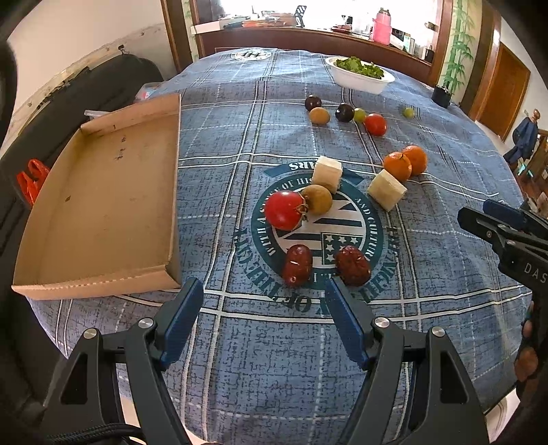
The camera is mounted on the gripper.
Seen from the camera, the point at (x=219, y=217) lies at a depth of 18 cm.
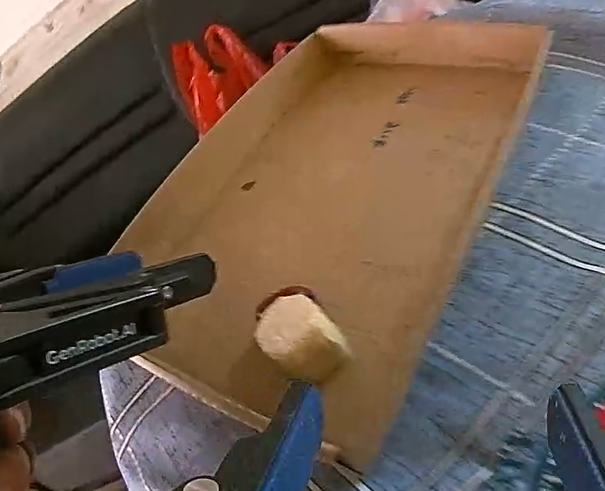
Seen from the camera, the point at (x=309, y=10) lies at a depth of 108 cm.
